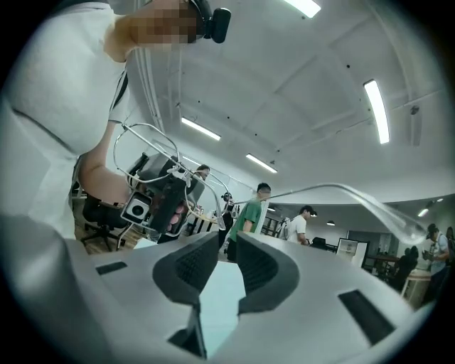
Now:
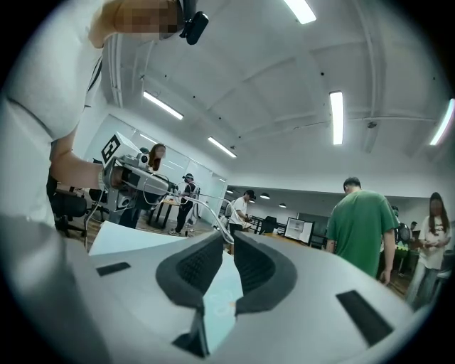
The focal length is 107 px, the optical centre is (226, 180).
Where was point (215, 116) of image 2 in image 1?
[251, 133]
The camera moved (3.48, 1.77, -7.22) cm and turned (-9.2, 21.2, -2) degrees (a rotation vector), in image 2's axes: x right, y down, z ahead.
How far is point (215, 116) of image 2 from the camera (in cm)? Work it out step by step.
Match in image 1: (251, 133)
Lens distortion: too large to triangulate
Depth by eye ≈ 314.3 cm
